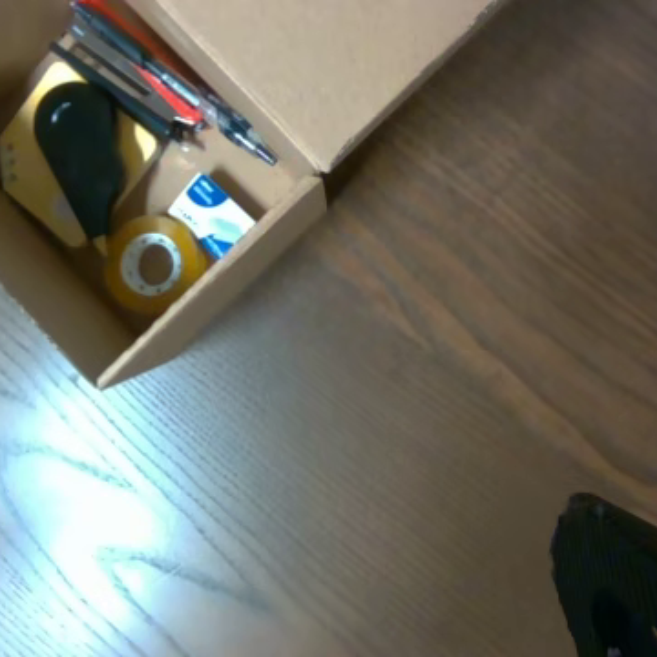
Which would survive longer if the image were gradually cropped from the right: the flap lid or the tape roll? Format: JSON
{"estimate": "the tape roll"}
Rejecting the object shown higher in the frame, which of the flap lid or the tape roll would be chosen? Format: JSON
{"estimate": "the tape roll"}
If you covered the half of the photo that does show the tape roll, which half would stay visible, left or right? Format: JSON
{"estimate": "right"}
